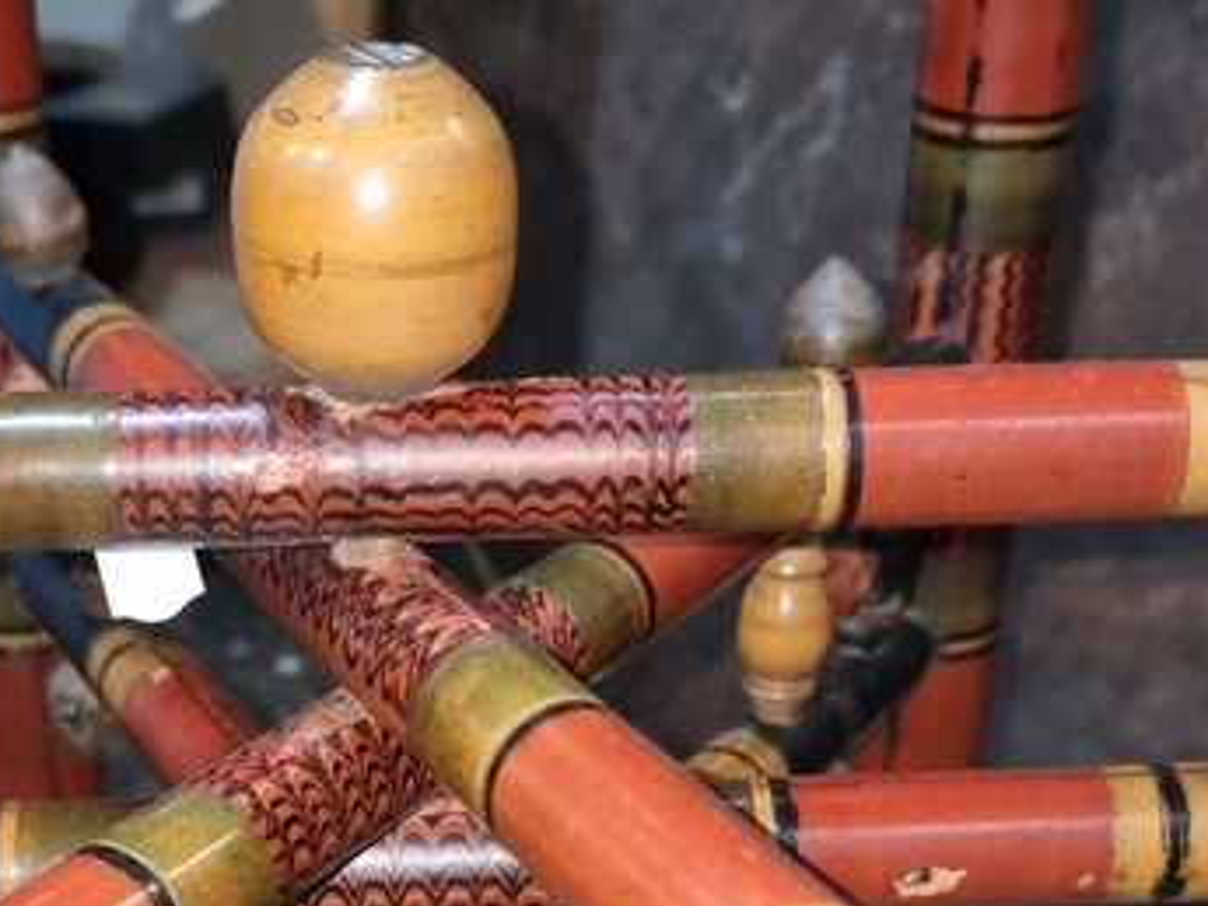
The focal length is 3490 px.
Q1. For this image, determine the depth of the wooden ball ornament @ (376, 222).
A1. Approx. 53.5 cm

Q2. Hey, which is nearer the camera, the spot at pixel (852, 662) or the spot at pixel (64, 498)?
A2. The spot at pixel (64, 498)

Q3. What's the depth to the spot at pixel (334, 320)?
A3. Approx. 54.3 cm

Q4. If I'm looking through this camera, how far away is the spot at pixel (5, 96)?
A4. Approx. 73.2 cm

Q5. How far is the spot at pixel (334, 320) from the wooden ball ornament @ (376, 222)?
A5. Approx. 1.7 cm

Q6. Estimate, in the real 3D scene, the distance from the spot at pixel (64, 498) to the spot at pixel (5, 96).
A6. Approx. 20.4 cm

